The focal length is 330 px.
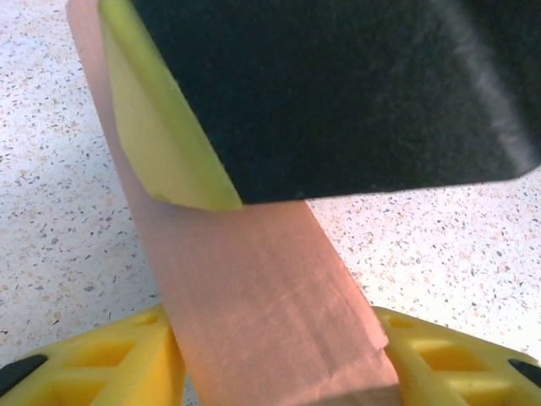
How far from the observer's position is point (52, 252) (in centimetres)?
17.6

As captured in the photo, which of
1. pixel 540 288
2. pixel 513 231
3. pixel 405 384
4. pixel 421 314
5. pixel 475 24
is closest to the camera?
pixel 475 24

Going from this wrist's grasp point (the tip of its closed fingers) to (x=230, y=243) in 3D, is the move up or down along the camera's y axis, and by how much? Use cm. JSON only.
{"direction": "up", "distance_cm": 2.5}

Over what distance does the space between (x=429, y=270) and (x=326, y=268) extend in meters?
0.16

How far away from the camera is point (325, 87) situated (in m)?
0.04

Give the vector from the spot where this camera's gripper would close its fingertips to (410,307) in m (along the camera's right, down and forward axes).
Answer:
(0.080, 0.027, 0.098)

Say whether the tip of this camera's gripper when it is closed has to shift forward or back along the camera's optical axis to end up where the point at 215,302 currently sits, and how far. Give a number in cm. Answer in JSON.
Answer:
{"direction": "back", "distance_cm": 2.1}

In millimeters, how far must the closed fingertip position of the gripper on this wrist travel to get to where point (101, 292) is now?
118

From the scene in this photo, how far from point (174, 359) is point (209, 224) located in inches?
1.33

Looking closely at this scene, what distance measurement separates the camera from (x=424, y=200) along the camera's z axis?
9.18 inches

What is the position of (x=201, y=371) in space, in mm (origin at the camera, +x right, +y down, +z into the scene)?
(-14, 36, 69)

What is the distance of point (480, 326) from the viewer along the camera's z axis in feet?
0.63

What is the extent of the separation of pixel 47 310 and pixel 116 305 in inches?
1.25

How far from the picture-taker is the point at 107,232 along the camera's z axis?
186mm

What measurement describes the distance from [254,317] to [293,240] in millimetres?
19

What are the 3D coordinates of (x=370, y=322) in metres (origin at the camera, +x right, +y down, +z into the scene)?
(0.020, 0.024, 0.064)

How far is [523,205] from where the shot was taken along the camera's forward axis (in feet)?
0.81

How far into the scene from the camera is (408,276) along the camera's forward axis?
0.659ft

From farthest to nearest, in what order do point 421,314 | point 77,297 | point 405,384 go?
point 421,314, point 77,297, point 405,384

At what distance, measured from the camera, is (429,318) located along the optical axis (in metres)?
0.19

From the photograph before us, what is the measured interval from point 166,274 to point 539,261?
9.93 inches

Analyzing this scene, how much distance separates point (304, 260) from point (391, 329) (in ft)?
0.09

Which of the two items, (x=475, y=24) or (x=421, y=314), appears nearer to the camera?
(x=475, y=24)

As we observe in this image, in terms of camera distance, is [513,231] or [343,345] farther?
[513,231]

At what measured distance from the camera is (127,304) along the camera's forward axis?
0.17m

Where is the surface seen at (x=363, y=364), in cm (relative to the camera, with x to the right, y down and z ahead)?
(1.8, 3.1, 6.2)

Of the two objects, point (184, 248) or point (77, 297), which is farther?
point (77, 297)
